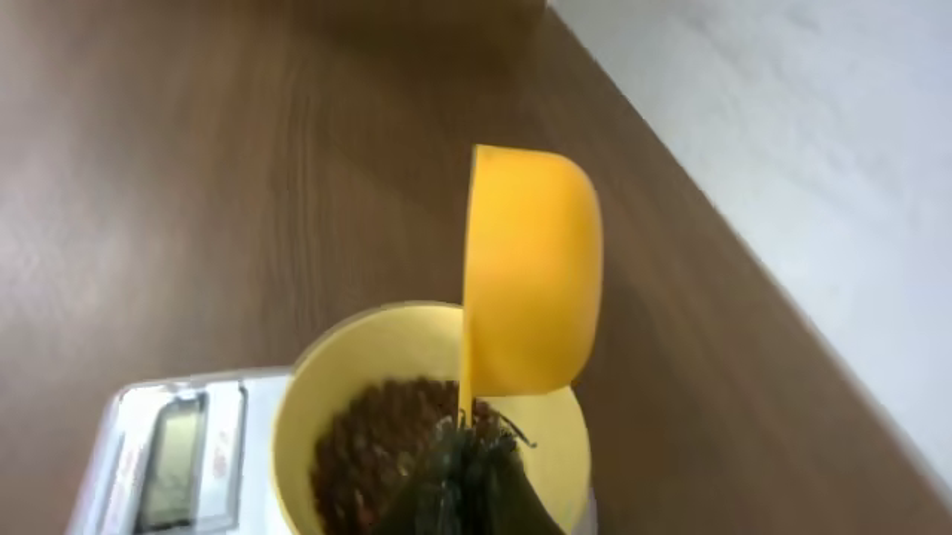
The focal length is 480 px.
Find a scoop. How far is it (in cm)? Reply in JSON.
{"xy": [533, 231], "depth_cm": 9.5}
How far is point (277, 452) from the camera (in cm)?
16.8
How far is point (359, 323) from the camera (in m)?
0.211
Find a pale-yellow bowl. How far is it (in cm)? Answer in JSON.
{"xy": [394, 342], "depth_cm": 22.6}
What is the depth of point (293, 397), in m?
0.185
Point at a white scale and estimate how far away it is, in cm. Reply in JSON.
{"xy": [176, 482], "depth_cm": 21.2}
